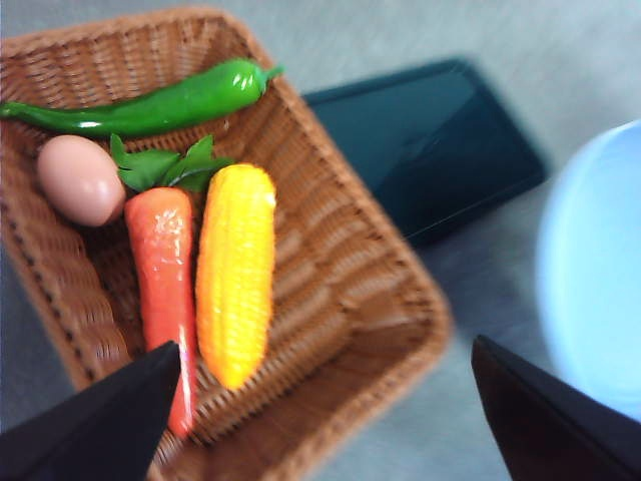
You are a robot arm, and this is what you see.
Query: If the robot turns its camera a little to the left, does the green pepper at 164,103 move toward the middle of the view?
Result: yes
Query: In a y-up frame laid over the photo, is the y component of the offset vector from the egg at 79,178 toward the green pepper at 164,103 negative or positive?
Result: positive
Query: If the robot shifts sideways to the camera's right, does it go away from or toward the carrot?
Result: away from
